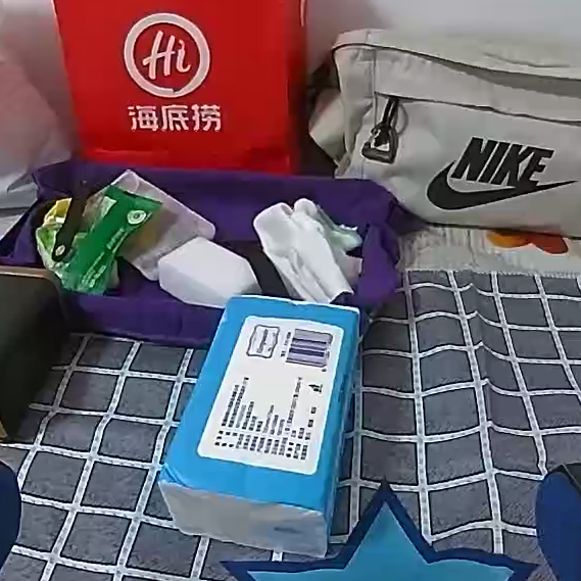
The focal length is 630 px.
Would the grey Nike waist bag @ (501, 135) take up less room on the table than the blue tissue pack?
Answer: No.
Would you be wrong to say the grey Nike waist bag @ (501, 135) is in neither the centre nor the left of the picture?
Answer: No.
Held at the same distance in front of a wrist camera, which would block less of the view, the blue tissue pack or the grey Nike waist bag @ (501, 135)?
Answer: The blue tissue pack.
